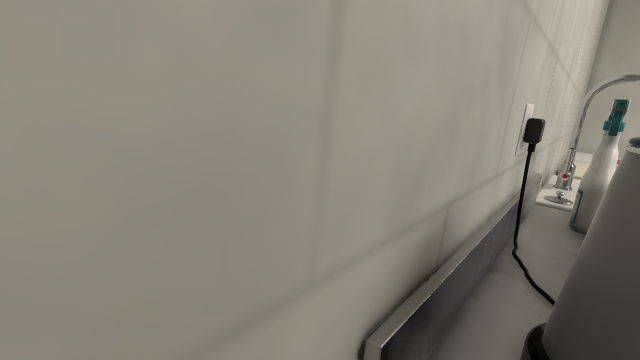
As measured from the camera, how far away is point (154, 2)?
0.279 ft

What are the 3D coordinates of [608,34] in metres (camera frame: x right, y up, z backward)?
(1.905, 0.961, -2.402)

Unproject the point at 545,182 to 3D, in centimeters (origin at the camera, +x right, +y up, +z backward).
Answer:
(79.4, -0.9, -128.1)

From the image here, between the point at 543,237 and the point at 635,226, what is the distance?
0.497 meters

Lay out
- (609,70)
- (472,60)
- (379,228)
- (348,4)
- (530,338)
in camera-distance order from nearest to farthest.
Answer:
(348,4)
(379,228)
(472,60)
(530,338)
(609,70)

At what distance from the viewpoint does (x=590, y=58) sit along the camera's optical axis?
197.4 centimetres

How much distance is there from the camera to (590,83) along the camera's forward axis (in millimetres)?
2492

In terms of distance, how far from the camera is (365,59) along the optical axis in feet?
0.538

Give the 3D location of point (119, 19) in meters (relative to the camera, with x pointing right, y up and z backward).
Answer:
(-0.044, 0.035, -0.080)

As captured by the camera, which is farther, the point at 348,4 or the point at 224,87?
the point at 348,4

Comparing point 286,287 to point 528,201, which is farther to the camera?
point 528,201

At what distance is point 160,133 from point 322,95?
0.069m

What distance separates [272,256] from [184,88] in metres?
0.073

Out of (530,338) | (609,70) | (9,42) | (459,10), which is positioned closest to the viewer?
(9,42)

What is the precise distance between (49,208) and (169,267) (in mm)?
36

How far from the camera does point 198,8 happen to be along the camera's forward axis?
0.309ft

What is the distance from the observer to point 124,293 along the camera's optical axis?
95mm

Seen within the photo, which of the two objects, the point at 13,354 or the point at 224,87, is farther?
the point at 224,87

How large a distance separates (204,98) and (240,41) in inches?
0.82

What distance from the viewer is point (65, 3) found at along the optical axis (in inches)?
2.82

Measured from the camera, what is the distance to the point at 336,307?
195 mm

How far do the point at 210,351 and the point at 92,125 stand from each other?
0.085 m

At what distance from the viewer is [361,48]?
6.27 inches
